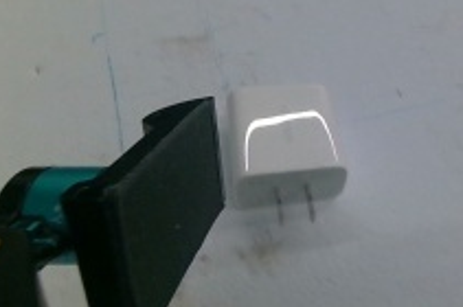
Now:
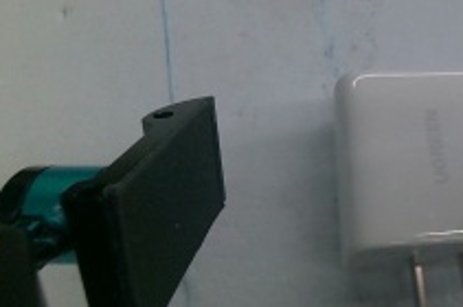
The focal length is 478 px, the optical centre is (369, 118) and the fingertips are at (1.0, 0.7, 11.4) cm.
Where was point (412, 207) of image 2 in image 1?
[272, 154]
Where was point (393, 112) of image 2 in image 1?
[261, 106]
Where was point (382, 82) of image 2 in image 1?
[254, 91]
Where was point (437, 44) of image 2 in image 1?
[298, 77]
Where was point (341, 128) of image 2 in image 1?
[229, 117]
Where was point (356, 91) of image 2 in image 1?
[238, 97]
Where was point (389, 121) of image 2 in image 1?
[258, 111]
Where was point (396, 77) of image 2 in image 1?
[262, 89]
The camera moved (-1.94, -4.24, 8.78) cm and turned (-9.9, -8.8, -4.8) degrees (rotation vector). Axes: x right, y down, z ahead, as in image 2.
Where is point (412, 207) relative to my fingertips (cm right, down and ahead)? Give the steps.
Match in image 1: (272, 154)
Lens distortion: small
Without the rotation = (272, 154) rotated by (9.9, 8.8, 4.8) degrees = (347, 66)
Parallax in y = 66 - 207 = -141 px
Pixels from centre = 66 - 118 = -52 px
Depth = (focal length * move down - pixels from centre * move ahead) / parallax = (478 * (-4.24) - (-52) * 8.78) / (-141) = (-2026.72 - (-456.56)) / (-141) = -1570.16 / (-141) = 11.1 cm
Right of the camera = (x - centre x) * depth / focal length = (412 - 369) * 11.1 / 478 = 1.0 cm
Down from the camera = (y - centre y) * depth / focal length = (207 - 118) * 11.1 / 478 = 2.1 cm
Offset = (right, down, depth) - fingertips = (1.0, 2.1, 11.1) - (1.0, 0.7, 11.4) = (0.0, 1.4, -0.3) cm
Between the fingers? maybe
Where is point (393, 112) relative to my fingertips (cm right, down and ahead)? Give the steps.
Match in image 1: (261, 106)
Lens distortion: small
Without the rotation = (261, 106) rotated by (9.9, 8.8, 4.8) degrees = (340, 17)
Parallax in y = 17 - 112 = -95 px
Pixels from centre = 17 - 118 = -101 px
Depth = (focal length * move down - pixels from centre * move ahead) / parallax = (478 * (-4.24) - (-101) * 8.78) / (-95) = (-2026.72 - (-886.78)) / (-95) = -1139.94 / (-95) = 12.0 cm
Right of the camera = (x - centre x) * depth / focal length = (393 - 369) * 12.0 / 478 = 0.6 cm
Down from the camera = (y - centre y) * depth / focal length = (112 - 118) * 12.0 / 478 = -0.2 cm
Offset = (right, down, depth) - fingertips = (0.6, -0.2, 12.0) - (1.0, 0.7, 11.4) = (-0.4, -0.9, 0.6) cm
Between the fingers? maybe
